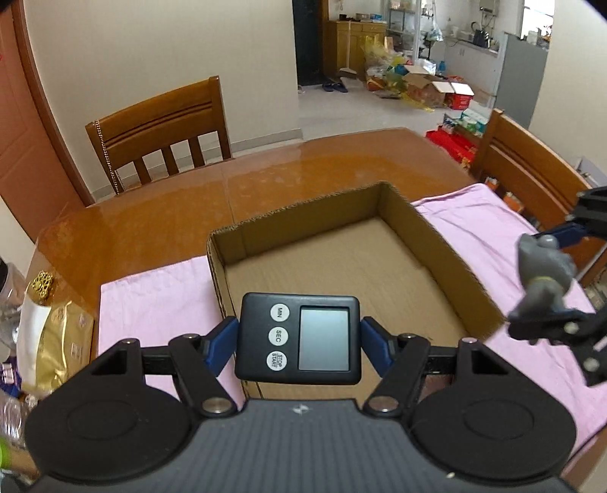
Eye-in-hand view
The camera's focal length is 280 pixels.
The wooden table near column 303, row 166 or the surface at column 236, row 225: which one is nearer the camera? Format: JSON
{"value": "surface at column 236, row 225"}
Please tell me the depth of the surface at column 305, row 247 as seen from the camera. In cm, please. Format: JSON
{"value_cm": 37.5}
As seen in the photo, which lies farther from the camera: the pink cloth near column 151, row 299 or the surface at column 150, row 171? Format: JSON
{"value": "surface at column 150, row 171"}
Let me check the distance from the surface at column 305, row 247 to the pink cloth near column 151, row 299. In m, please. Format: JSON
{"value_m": 0.221}
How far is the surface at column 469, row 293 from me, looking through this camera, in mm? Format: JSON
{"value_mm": 265}
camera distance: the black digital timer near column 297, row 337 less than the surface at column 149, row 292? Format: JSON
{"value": true}
